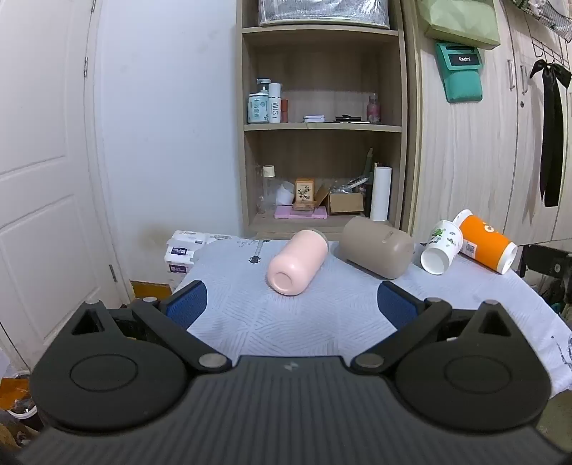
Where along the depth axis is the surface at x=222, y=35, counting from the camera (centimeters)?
approx. 92.0 cm
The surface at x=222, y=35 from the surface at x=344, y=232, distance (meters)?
approx. 1.025 m
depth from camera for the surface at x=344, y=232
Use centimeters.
approx. 41.8 cm
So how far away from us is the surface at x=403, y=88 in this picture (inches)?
approx. 25.6 in
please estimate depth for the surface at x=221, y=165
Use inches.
approx. 44.0 in
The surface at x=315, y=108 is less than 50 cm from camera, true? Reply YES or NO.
NO
